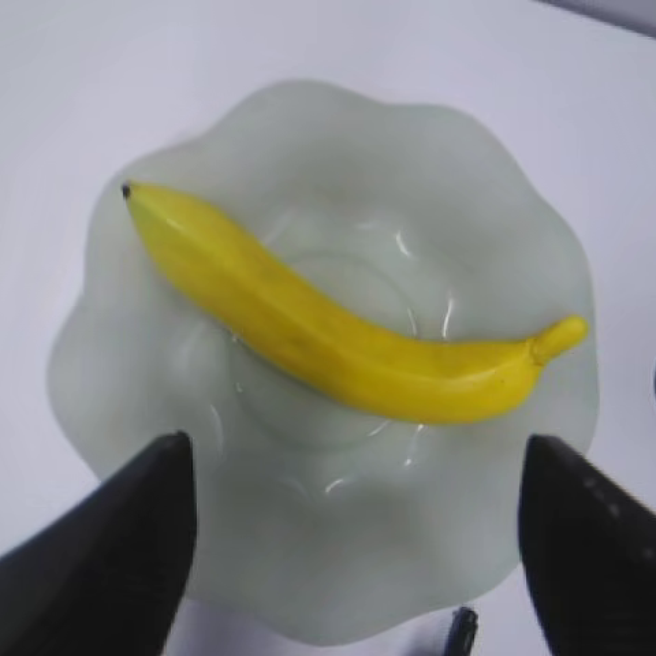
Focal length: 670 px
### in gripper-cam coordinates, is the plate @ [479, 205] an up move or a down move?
In the wrist camera frame, the gripper points at the plate by going up.

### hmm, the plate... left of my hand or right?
Aligning the TCP with the plate requires a shift to the right.

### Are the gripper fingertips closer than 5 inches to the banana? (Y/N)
N

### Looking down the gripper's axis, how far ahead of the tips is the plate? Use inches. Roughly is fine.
The approach depth from the fingertips to the plate is about 7 inches.

